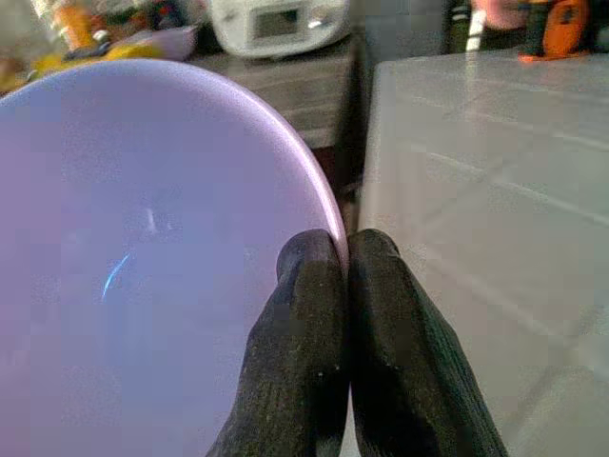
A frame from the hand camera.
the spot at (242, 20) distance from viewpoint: 81 centimetres.
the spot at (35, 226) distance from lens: 13 centimetres.
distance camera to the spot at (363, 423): 7 centimetres.
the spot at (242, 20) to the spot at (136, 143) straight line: 80 centimetres.
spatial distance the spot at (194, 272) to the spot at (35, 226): 6 centimetres.
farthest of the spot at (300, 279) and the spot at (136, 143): The spot at (136, 143).
